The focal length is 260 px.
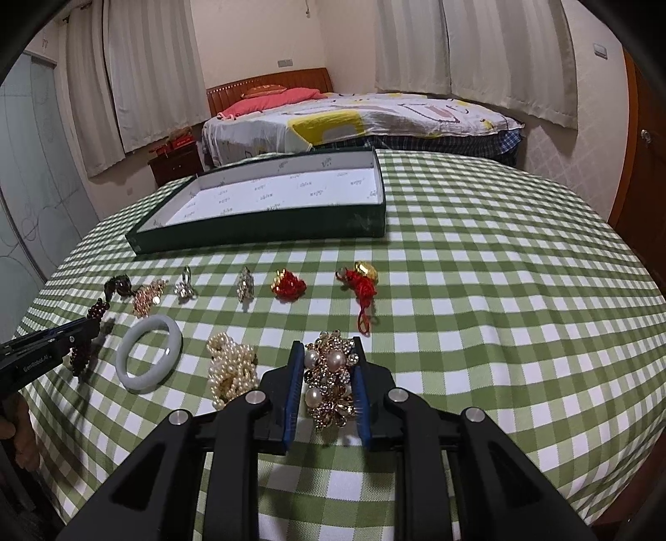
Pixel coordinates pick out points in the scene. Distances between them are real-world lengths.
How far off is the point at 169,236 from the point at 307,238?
16.5 centimetres

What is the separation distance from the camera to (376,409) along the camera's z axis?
0.242 ft

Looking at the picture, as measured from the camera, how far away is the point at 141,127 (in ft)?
5.008

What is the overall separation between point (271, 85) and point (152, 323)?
2.446m

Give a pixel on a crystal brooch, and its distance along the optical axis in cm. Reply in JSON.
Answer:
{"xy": [246, 284], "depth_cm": 19.8}

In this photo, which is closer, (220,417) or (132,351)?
(220,417)

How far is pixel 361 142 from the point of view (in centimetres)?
63.6

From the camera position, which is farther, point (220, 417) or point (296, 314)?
point (296, 314)

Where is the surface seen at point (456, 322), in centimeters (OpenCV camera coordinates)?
(8.6, 2.4, 15.0)

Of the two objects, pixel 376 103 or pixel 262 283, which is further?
pixel 376 103

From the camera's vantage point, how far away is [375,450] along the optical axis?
2.57 inches

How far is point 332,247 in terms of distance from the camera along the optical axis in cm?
22.7

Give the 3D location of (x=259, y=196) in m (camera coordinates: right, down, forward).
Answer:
(-0.092, -0.127, 0.340)

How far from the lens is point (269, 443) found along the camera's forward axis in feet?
0.207

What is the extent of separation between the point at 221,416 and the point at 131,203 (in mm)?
2831

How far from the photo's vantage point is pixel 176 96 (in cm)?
156.0

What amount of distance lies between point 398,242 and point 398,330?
9.7 centimetres

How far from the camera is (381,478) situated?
8.9 centimetres
